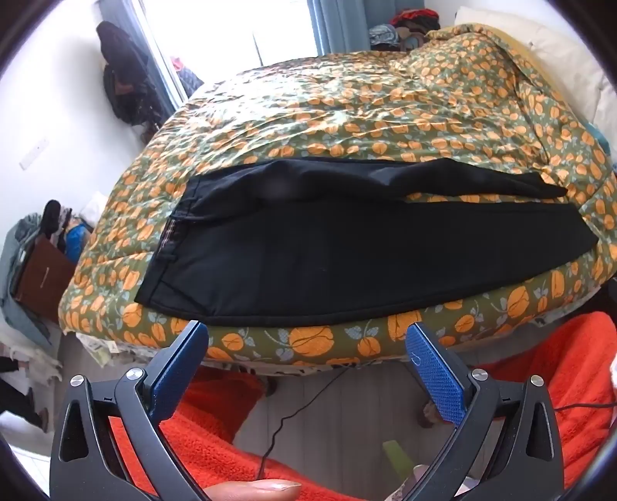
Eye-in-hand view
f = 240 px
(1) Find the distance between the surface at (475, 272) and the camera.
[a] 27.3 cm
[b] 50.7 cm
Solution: a
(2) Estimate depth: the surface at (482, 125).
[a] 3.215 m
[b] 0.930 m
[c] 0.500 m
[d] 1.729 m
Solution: c
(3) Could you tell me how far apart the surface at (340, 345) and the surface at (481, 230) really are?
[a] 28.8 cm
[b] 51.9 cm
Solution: a
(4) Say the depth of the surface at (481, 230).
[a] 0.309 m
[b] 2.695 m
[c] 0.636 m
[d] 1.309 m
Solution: a
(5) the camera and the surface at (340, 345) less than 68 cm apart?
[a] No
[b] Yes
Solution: b
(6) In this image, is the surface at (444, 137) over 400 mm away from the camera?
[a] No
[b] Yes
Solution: b
